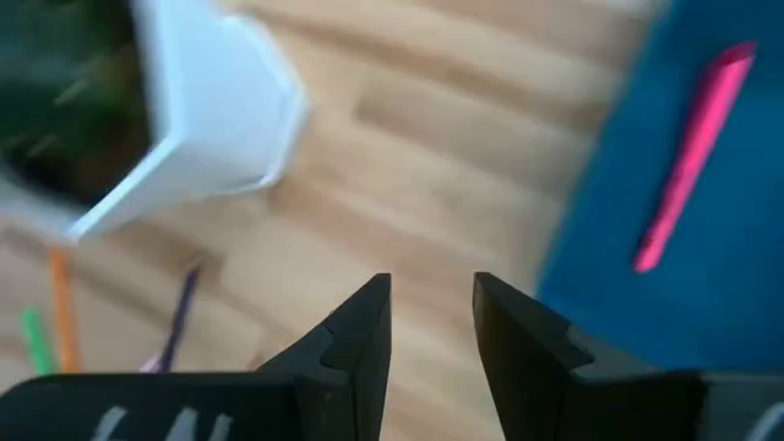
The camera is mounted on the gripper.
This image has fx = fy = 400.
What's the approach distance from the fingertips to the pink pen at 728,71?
14.6 centimetres
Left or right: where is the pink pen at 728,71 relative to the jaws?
right
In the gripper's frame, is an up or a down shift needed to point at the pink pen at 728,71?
up
